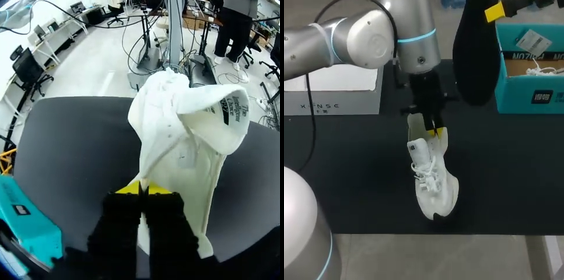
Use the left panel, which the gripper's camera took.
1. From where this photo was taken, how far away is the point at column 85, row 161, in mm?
276 millimeters.
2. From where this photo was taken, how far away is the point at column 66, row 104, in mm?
351 millimeters.
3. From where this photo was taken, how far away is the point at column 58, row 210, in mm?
246 millimeters.
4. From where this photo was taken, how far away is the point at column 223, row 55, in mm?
1146 millimeters.
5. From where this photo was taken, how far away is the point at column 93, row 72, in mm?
1469 millimeters.
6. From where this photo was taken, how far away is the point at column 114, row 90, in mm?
1273 millimeters.
